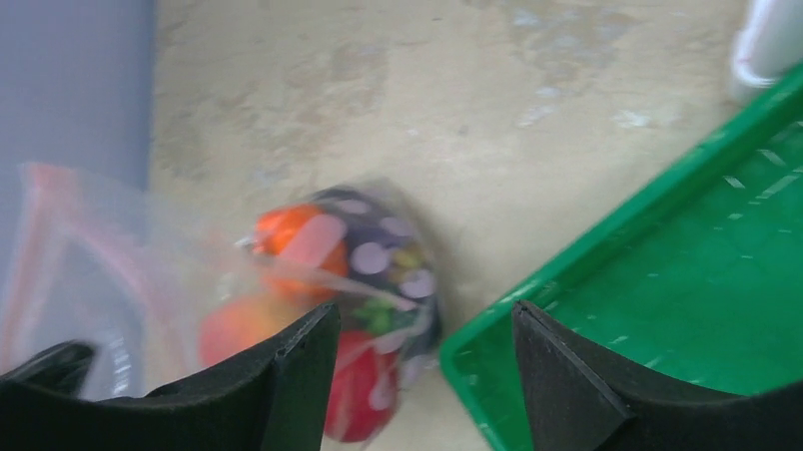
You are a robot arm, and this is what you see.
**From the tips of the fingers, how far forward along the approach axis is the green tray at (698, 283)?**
About 106 mm

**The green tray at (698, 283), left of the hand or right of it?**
Right

